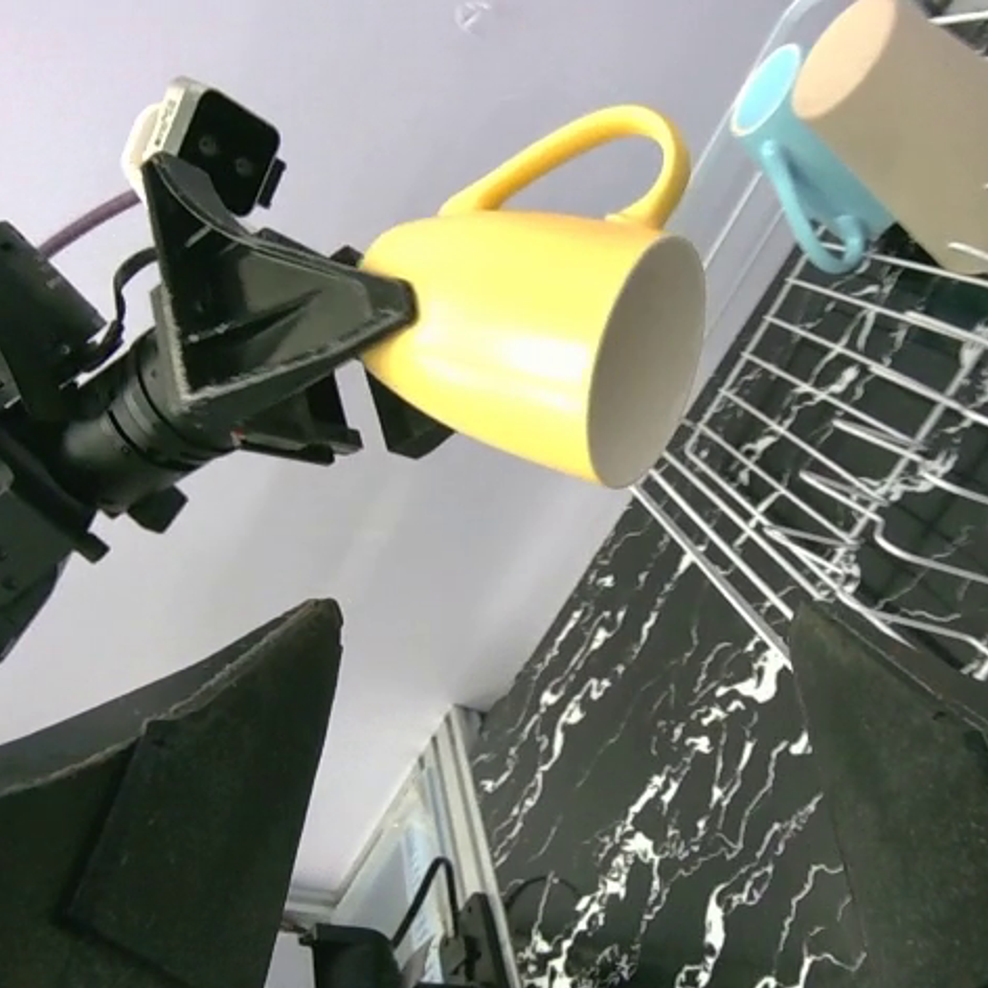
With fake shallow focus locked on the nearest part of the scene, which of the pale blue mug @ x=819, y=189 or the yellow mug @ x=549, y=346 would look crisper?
the yellow mug
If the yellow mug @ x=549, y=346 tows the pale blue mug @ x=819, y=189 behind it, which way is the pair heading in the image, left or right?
left
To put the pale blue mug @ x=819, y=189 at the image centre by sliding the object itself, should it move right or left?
left
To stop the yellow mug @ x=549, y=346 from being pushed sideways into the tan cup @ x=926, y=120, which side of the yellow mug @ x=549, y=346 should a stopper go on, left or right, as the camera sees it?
right
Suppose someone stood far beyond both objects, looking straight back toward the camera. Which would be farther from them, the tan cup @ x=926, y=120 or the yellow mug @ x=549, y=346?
the yellow mug
